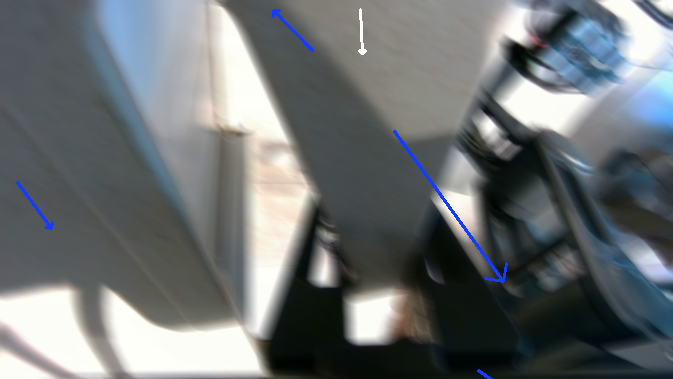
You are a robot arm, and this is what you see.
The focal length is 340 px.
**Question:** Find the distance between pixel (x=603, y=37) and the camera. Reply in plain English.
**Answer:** Pixel (x=603, y=37) sits 686 millimeters from the camera.

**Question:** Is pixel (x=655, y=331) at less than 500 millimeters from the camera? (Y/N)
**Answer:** Y

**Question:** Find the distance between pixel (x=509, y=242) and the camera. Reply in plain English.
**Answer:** The estimated depth of pixel (x=509, y=242) from the camera is 612 millimeters.

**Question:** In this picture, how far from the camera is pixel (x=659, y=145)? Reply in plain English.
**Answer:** From the lens, pixel (x=659, y=145) is about 1433 millimeters away.

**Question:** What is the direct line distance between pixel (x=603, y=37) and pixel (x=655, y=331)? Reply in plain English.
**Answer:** Taking depth into account, pixel (x=603, y=37) and pixel (x=655, y=331) are 628 millimeters apart.

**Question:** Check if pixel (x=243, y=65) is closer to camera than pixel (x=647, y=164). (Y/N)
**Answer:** Y

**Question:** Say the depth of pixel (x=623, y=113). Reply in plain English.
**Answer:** From where the picture was taken, pixel (x=623, y=113) is about 1281 millimeters away.

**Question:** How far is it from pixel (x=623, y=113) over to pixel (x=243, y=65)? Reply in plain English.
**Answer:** Pixel (x=623, y=113) and pixel (x=243, y=65) are 1416 millimeters apart.

